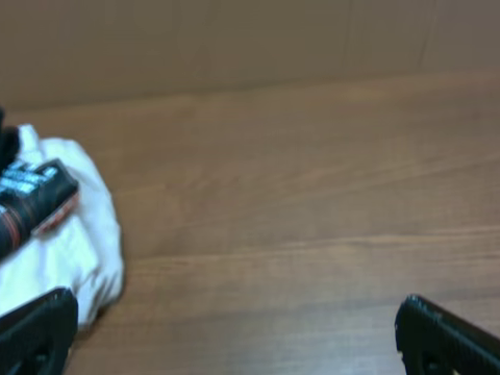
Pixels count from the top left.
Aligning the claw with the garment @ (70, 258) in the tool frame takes 15.4 centimetres to the left and 12.1 centimetres down.
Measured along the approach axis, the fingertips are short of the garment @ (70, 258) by 17.7 centimetres.
